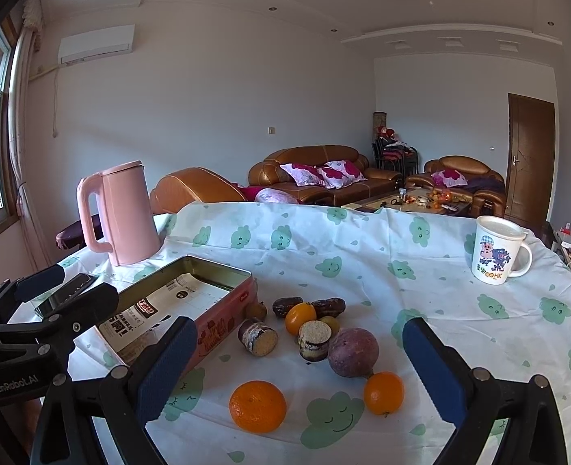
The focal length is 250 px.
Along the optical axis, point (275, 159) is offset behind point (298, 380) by 2730 mm.
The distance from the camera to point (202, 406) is 183 mm.
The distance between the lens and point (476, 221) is 335 mm.
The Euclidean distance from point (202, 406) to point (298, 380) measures 98 mm.
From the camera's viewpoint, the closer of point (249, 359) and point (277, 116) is point (249, 359).
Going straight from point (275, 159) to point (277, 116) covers 627 mm.
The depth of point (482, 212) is 2441 mm.
